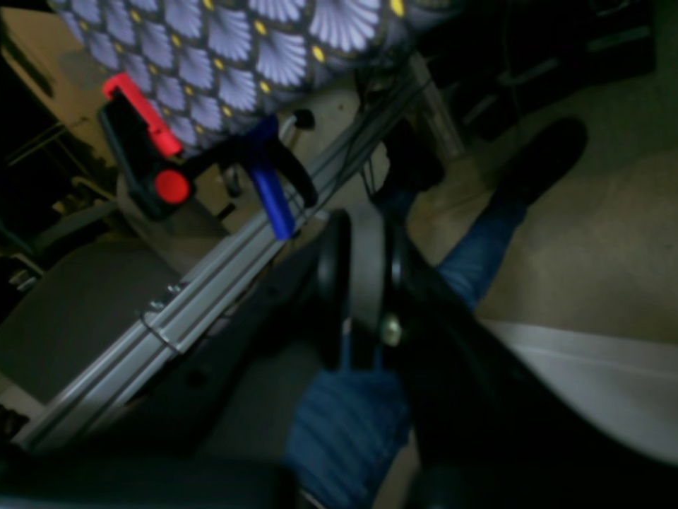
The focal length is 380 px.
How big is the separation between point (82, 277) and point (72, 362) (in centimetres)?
25.9

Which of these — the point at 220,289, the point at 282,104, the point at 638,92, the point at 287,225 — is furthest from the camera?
the point at 638,92

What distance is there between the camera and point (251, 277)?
1.832ft

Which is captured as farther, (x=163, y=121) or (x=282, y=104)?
(x=163, y=121)

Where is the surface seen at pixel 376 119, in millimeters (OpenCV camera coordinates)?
(73, -258, 734)

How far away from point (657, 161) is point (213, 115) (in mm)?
879

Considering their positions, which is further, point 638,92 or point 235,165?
point 638,92

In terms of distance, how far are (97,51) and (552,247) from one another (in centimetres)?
106.2

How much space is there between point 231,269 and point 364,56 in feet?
1.441

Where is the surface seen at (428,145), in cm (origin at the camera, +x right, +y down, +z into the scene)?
(23.6, -28.7, 100.4)

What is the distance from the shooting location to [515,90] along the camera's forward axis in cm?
80.8

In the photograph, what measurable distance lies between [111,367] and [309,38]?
19.68 inches

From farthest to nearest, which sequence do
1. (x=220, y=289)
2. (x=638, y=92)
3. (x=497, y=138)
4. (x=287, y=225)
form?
(x=497, y=138)
(x=638, y=92)
(x=220, y=289)
(x=287, y=225)

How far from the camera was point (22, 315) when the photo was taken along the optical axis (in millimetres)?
1114

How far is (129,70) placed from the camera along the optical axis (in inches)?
9.40

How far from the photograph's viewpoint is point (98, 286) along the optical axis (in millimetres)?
1150

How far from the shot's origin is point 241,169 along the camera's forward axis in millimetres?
326

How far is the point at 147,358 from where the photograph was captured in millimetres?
510

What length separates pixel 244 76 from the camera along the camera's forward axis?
18.3 centimetres

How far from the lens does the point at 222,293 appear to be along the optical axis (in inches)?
20.98

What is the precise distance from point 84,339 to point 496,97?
1.216 m

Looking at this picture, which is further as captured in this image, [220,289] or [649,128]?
[649,128]

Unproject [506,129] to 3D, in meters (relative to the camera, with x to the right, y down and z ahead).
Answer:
(0.388, -0.289, 0.876)
